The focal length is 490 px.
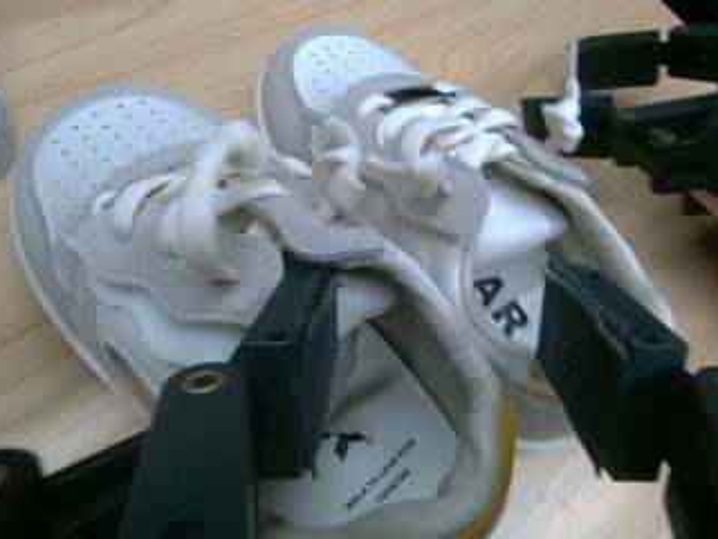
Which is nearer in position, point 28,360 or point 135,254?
point 135,254

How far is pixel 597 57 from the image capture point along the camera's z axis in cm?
21.3

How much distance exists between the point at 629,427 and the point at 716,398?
0.01 m

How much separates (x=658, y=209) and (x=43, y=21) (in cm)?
26.6

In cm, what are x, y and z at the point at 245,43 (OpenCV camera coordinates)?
(-4.7, -9.4, 20.6)

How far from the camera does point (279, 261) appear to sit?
0.09m

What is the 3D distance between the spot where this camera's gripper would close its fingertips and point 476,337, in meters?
0.02

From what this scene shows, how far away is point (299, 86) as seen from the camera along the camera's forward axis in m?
0.15

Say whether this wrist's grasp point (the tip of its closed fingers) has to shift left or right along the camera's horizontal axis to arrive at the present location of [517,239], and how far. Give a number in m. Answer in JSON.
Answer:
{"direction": "right", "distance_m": 0.024}

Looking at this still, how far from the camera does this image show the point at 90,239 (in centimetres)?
11.3

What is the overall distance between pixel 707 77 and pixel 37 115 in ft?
0.85

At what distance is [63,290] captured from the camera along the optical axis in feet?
0.40

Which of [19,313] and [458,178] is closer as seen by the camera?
[458,178]

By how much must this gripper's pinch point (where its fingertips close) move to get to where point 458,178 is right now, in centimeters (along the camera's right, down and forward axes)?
(0.6, -2.9, 0.1)

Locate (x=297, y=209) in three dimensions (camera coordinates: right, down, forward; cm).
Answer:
(-1.2, -1.2, 9.8)

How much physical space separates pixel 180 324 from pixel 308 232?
28mm

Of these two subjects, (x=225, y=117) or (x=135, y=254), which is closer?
(x=135, y=254)

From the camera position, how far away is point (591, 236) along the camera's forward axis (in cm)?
12.6

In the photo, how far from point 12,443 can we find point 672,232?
0.831ft

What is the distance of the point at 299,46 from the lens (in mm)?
161

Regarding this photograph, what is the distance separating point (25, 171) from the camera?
0.431 feet

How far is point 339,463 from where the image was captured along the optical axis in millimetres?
105

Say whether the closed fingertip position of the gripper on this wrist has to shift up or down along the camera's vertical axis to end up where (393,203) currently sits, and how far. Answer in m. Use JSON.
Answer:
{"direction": "up", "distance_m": 0.021}

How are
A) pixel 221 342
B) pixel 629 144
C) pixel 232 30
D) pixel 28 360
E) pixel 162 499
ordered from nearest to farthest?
pixel 162 499
pixel 221 342
pixel 28 360
pixel 629 144
pixel 232 30

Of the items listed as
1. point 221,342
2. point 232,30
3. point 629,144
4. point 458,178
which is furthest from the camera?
point 232,30

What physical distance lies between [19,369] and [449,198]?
126 millimetres

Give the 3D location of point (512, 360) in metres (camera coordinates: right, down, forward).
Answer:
(0.032, 0.019, 0.099)
